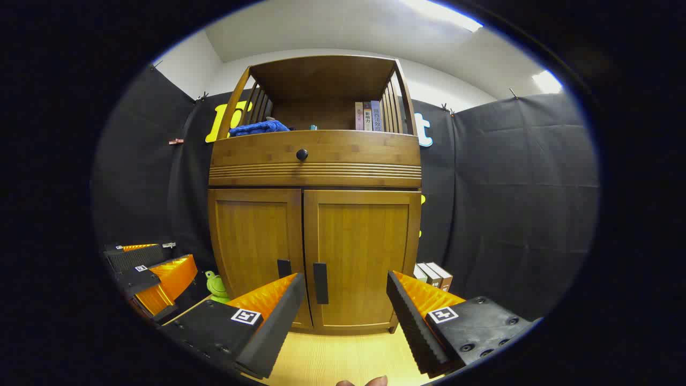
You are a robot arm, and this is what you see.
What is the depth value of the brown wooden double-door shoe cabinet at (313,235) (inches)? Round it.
About 15 inches
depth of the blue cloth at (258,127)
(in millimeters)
About 403 millimeters
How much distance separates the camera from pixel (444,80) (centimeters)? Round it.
About 112 centimeters
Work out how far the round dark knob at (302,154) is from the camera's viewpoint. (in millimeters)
About 355 millimeters
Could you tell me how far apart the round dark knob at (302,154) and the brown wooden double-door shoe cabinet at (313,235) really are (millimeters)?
About 204 millimeters
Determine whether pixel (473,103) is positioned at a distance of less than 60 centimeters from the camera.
No
